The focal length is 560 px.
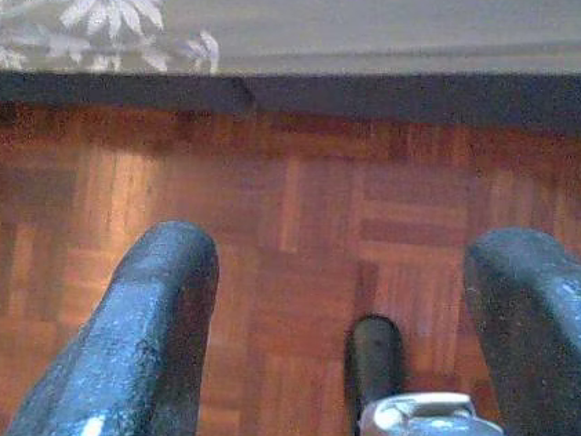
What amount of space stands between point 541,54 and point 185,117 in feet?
1.510

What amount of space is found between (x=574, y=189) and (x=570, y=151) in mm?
48

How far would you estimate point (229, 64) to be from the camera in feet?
1.658

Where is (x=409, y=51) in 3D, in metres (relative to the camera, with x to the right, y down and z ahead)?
(0.096, -0.134, 0.448)

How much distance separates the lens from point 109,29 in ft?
1.580

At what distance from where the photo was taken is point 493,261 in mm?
91

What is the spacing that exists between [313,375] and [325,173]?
0.845ft

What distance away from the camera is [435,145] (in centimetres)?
69.5

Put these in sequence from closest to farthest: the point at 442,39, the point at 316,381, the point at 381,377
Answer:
the point at 442,39
the point at 381,377
the point at 316,381

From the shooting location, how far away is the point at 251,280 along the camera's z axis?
72.1cm

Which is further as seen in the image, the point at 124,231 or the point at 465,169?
the point at 124,231

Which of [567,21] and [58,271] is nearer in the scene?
[567,21]

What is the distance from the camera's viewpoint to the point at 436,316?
681mm

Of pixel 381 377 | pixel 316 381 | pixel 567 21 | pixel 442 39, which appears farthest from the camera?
pixel 316 381

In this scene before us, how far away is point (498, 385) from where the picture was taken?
0.091m

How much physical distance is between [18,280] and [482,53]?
661 mm

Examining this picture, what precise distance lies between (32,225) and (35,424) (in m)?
0.789

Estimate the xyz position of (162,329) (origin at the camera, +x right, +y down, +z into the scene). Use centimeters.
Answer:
(-1.5, 1.3, 6.6)

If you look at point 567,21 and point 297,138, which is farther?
point 297,138

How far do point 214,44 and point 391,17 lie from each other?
0.517 feet

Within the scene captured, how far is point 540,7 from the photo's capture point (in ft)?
1.218

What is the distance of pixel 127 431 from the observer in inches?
2.20

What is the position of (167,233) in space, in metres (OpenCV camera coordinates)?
(-0.020, 0.003, 0.090)
